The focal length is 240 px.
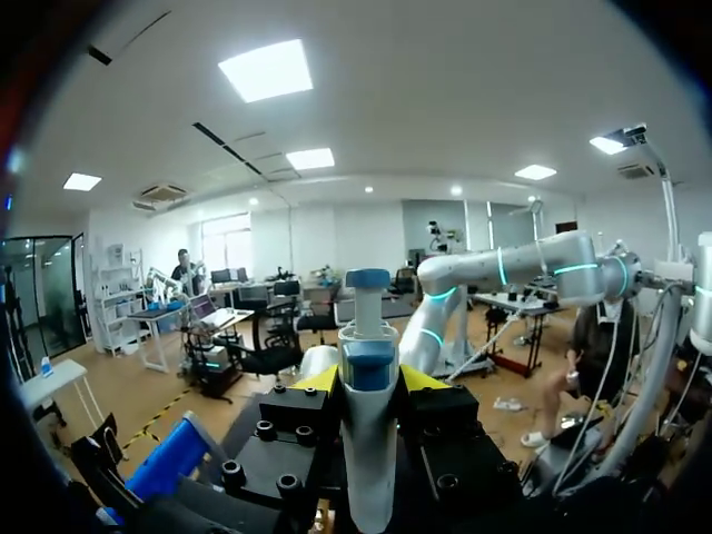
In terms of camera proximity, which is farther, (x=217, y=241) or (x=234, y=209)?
(x=217, y=241)

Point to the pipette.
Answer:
(367, 468)

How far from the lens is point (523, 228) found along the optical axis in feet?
18.313

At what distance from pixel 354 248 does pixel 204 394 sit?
4302mm

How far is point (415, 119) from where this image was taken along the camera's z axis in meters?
2.041

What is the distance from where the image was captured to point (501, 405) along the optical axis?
60.14 inches

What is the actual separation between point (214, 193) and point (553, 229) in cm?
835.6

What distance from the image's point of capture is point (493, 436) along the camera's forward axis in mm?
1221

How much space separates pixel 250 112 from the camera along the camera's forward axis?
1.555 meters

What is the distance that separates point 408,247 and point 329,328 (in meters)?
3.495

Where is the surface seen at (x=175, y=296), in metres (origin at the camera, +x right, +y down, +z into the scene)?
(-2.217, 0.207, 2.054)

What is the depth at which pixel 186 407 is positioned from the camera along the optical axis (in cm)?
146.9

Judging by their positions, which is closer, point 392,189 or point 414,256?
point 392,189

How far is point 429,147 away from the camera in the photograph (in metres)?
2.759

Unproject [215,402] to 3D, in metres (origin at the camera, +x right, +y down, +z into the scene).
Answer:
(-1.447, 1.176, 1.674)

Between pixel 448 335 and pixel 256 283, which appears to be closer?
pixel 448 335

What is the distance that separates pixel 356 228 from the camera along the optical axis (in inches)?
211.52

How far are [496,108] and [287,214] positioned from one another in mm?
4778
